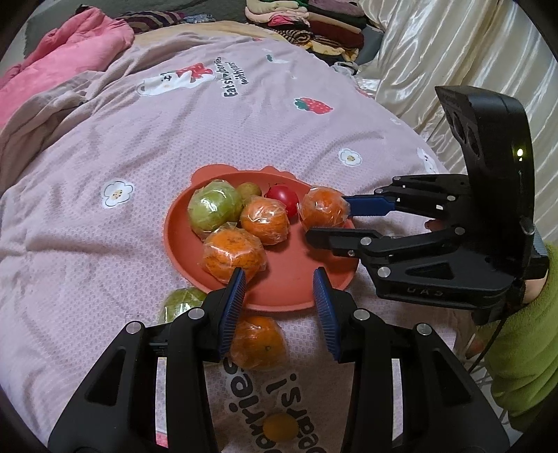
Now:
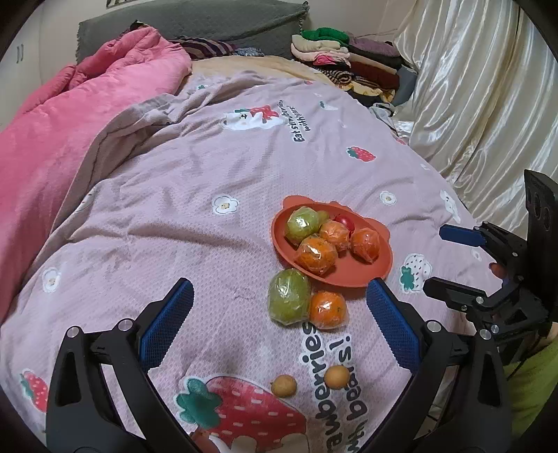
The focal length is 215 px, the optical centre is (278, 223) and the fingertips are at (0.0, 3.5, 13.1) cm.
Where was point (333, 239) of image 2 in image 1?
[261, 227]
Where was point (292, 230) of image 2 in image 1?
[194, 220]
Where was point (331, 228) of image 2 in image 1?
[256, 210]
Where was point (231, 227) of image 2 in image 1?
[116, 226]
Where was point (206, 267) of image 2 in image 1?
[94, 285]
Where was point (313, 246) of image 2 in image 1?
[219, 246]
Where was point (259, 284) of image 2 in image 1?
[156, 307]
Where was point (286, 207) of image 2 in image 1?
[193, 185]
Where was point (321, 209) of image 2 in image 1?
[247, 180]
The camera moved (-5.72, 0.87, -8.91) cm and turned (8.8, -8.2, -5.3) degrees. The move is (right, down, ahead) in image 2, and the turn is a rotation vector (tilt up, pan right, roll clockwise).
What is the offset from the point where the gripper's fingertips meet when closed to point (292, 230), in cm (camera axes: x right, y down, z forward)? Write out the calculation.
In image 1: (194, 220)
Lens distortion: small
With the camera's turn undone = (194, 220) rotated by (-8.8, 8.2, 5.3) degrees = (226, 247)
Disparity in x = 226 - 292 = -66 px
Pixels from centre = 226 - 278 = -52 px
Depth = (focal length * move right - pixels from centre * move ahead) / disparity = (215 * (-5.72) - (-52) * (-8.91)) / (-66) = (-1229.8 - 463.32) / (-66) = -1693.12 / (-66) = 25.7 cm
Right of the camera = (x - centre x) * depth / focal length = (292 - 278) * 25.7 / 215 = 1.7 cm
Down from the camera = (y - centre y) * depth / focal length = (230 - 223) * 25.7 / 215 = 0.8 cm
From the fingertips = (right, down, depth) - fingertips = (1.7, 0.8, 25.7) - (0.0, 3.5, 13.1) = (1.7, -2.7, 12.6) cm
Would closing now pinch that exact spot? no
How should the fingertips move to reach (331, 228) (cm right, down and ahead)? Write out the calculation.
In image 1: (256, 210)
Lens distortion: small
With the camera's turn undone = (256, 210) rotated by (-8.8, 8.2, 5.3) degrees = (287, 243)
Disparity in x = 287 - 331 = -44 px
Pixels from centre = 287 - 278 = 9 px
Depth = (focal length * move right - pixels from centre * move ahead) / disparity = (215 * (-5.72) - 9 * (-8.91)) / (-44) = (-1229.8 - (-80.19)) / (-44) = -1149.61 / (-44) = 26.1 cm
Right of the camera = (x - centre x) * depth / focal length = (331 - 278) * 26.1 / 215 = 6.4 cm
Down from the camera = (y - centre y) * depth / focal length = (228 - 223) * 26.1 / 215 = 0.6 cm
From the fingertips = (right, down, depth) - fingertips = (6.4, 0.6, 26.1) - (0.0, 3.5, 13.1) = (6.4, -2.9, 13.0) cm
Would closing now pinch that exact spot? no
